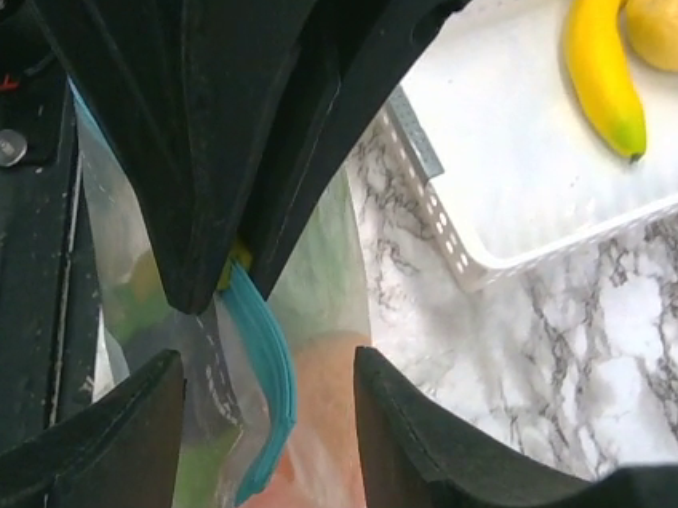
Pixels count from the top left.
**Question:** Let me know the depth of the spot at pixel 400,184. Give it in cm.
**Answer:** 45.6 cm.

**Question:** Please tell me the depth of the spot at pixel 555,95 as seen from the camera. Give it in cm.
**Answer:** 48.2 cm.

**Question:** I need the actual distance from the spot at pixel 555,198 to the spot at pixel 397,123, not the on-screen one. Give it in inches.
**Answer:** 5.6 in.

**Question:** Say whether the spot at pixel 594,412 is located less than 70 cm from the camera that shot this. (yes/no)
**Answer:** Yes.

